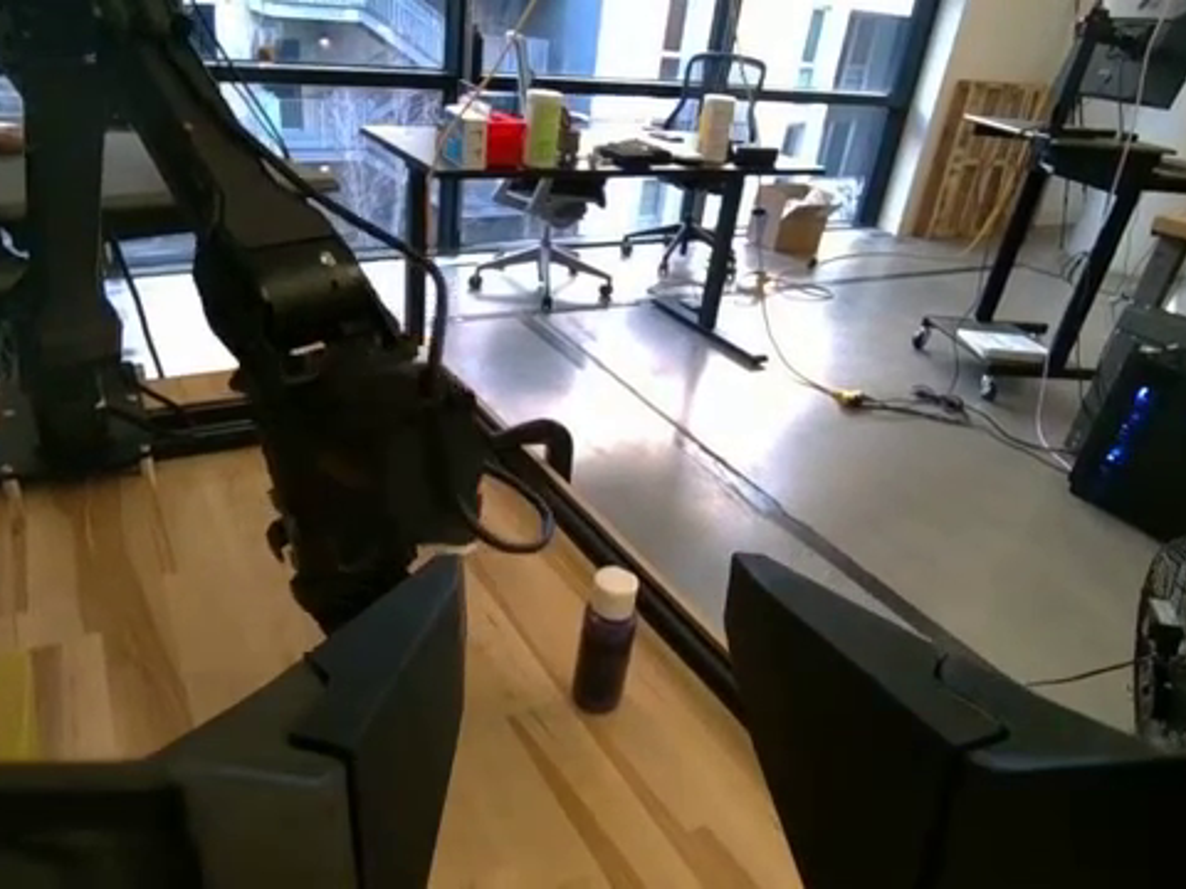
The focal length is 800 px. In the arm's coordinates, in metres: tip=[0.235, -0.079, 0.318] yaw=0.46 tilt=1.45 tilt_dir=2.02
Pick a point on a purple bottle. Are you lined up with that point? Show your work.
Purple bottle: pixel (611, 601)
Going straight down, the gripper lands: below the picture
Error right in the picture ≈ 0.052 m
Error up in the picture ≈ 0.296 m
Picture right, in the arm's axes = (cos(yaw), sin(yaw)) = (cos(0.46), sin(0.46)) = (0.896, 0.444)
Picture up, in the arm's axes = (-sin(yaw), cos(yaw)) = (-0.444, 0.896)
Move = error right * picture right + error up * picture up = 0.052 * (0.896, 0.444) + 0.296 * (-0.444, 0.896) = (-0.085, 0.288) m
Target = tip + move = (0.235, -0.079) + (-0.085, 0.288) = (0.150, 0.209) m
Distance to move = sqrt((-0.085)^2 + 0.288^2) = 0.300 m
Lined up (within 0.02 m)? 0.300 >= 0.02, so no
